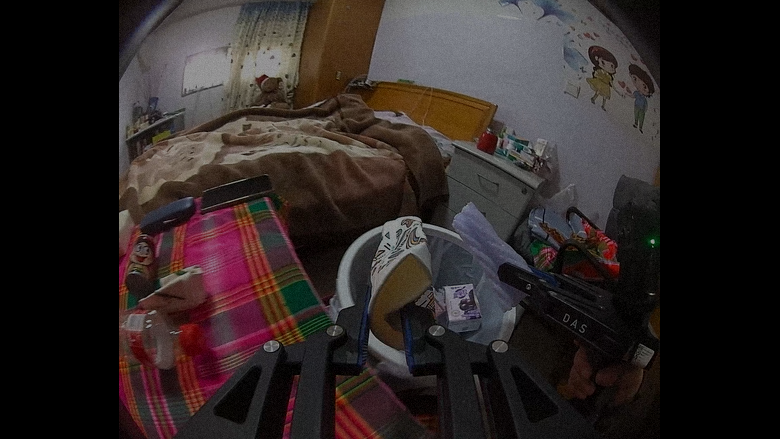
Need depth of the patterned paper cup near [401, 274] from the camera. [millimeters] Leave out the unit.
89
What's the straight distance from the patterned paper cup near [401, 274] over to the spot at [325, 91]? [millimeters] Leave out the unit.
2078
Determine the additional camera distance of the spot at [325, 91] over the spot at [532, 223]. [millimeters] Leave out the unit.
1068
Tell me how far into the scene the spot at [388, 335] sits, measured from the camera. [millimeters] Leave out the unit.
96
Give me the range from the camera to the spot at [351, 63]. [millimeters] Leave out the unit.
1469
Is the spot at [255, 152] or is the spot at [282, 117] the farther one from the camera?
spot at [282, 117]
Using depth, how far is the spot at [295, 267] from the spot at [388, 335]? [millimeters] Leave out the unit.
180
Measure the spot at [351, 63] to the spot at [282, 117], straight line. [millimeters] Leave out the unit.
981
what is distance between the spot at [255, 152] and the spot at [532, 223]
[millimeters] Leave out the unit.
944
